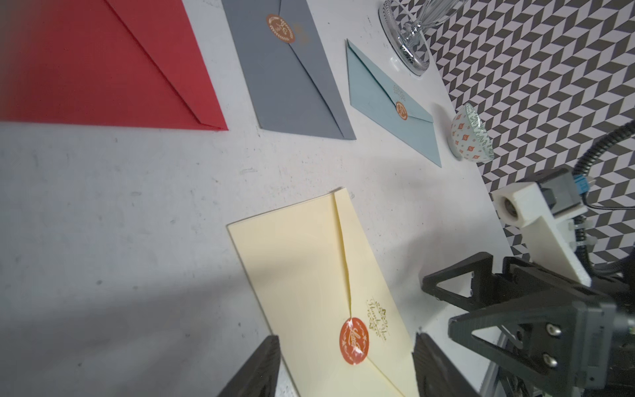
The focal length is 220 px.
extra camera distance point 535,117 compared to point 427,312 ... 28.3 centimetres.
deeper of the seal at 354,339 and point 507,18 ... Point 507,18.
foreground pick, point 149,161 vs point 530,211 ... Point 149,161.
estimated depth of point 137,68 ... 13.3 centimetres.
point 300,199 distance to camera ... 18.3 centimetres.
